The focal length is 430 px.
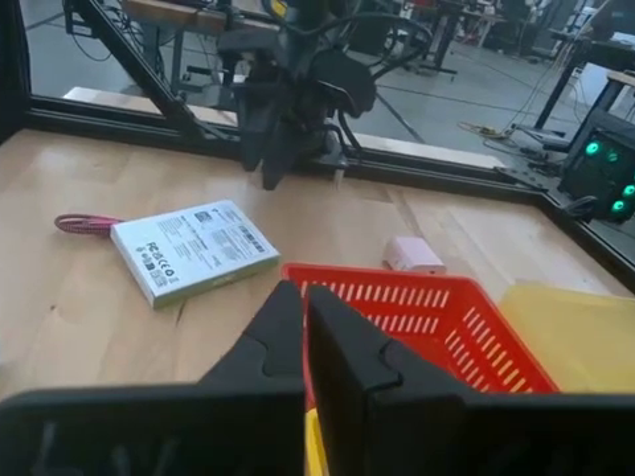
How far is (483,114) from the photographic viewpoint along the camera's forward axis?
412.1cm

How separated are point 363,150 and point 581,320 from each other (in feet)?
1.242

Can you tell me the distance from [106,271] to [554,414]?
1.126 ft

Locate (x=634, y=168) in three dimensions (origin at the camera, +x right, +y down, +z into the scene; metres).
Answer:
(2.013, -0.444, 2.940)

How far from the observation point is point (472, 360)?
319 mm

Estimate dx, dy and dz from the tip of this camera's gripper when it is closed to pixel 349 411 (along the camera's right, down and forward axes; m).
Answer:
(0.005, 0.011, -0.037)

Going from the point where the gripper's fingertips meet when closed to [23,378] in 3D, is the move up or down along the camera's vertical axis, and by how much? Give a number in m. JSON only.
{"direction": "down", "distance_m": 0.064}

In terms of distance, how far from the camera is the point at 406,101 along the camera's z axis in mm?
4041

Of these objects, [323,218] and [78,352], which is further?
[323,218]

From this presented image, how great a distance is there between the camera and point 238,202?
1.541 ft

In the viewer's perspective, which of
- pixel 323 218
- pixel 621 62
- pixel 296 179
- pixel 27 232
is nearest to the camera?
pixel 27 232

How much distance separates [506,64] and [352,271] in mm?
4837

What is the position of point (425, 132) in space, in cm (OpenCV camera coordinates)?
(81.5, -80.6, 339.0)

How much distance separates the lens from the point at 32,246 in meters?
0.329

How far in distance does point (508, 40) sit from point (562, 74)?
2.142 feet

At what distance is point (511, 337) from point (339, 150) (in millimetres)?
362

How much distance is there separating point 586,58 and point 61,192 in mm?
4151

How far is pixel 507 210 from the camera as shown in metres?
0.635

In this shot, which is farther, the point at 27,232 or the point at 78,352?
the point at 27,232

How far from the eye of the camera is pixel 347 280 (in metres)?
0.314

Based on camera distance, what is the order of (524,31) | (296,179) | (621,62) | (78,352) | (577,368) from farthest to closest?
1. (524,31)
2. (621,62)
3. (296,179)
4. (577,368)
5. (78,352)

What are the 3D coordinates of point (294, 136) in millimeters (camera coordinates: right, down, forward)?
(-25, -106, 452)

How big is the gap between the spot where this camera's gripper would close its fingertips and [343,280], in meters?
0.205

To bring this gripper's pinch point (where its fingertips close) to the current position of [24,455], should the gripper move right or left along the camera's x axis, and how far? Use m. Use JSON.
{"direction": "left", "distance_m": 0.024}

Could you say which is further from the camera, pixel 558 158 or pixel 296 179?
pixel 558 158

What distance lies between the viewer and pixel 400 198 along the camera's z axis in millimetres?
583

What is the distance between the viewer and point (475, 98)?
4.447 meters
